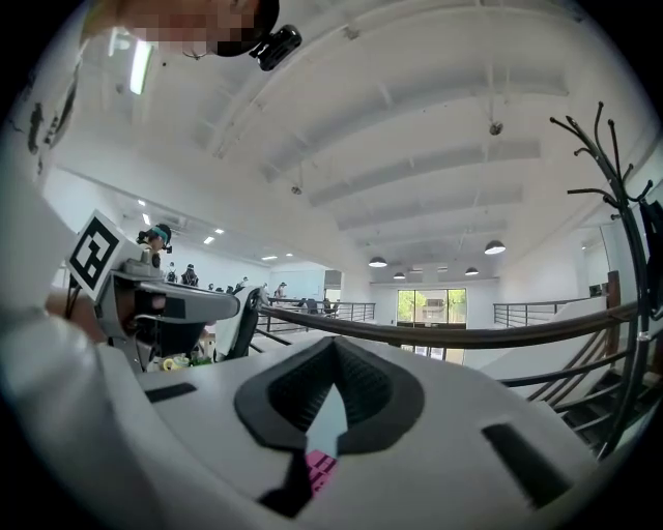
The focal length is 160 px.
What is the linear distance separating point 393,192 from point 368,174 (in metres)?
0.812

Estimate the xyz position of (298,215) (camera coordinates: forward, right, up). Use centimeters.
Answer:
(412.9, -94.8, 119.8)

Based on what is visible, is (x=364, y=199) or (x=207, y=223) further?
(x=364, y=199)

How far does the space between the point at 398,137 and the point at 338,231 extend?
11.775ft

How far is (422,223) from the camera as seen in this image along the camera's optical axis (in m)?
4.289

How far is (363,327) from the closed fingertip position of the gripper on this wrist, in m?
0.723

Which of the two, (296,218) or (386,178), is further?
(296,218)

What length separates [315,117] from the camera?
1961 millimetres

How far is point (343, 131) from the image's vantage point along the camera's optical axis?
2.097m

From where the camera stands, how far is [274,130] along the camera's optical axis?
214.6 cm

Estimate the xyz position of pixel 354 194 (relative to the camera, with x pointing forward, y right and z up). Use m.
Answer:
(3.736, 0.538, 1.650)

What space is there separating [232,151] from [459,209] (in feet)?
17.826

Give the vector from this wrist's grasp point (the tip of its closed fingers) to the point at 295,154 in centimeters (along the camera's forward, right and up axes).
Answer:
(253.8, -72.3, 208.4)

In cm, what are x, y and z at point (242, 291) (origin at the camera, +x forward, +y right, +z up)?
(100.7, -64.5, -22.8)

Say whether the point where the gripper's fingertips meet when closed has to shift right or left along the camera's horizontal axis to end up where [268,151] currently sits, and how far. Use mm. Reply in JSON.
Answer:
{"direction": "left", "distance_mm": 1254}

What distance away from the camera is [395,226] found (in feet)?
15.503

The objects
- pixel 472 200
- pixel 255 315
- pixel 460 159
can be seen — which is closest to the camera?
pixel 255 315

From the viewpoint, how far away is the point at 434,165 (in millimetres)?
2521

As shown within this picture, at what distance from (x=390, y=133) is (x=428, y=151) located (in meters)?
0.864

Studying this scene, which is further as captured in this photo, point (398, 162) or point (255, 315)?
point (398, 162)

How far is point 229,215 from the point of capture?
8.948ft

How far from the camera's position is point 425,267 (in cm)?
571.0

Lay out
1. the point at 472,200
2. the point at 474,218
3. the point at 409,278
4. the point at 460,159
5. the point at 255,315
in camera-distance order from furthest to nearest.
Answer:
the point at 409,278
the point at 474,218
the point at 472,200
the point at 460,159
the point at 255,315

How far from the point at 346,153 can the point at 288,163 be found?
1.167 metres

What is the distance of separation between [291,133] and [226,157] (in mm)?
1516

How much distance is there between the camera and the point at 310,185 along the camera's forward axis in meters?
3.664

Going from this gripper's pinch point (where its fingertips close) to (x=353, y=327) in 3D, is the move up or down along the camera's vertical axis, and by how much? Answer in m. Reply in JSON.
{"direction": "down", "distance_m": 0.306}
